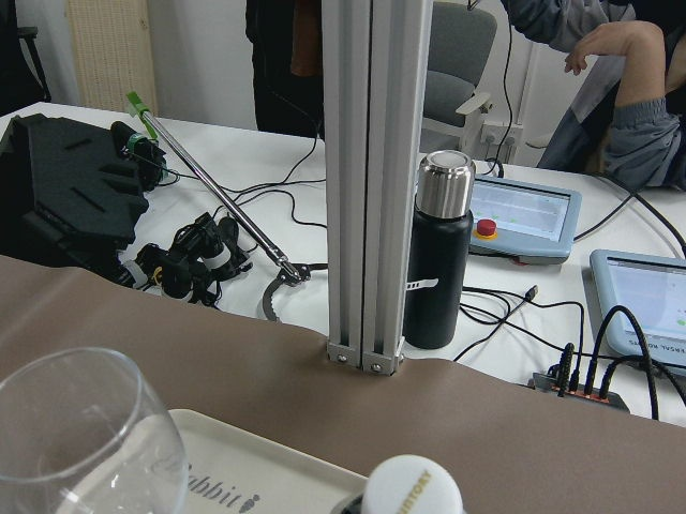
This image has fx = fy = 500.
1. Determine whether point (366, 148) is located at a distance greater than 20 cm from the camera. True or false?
true
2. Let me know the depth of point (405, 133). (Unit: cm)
approximately 32.0 cm
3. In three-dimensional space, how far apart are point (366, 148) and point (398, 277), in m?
approximately 0.110 m
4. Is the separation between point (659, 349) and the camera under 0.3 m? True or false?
false
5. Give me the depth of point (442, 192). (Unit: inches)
approximately 20.0 in
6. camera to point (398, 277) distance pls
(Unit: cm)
approximately 39.2 cm
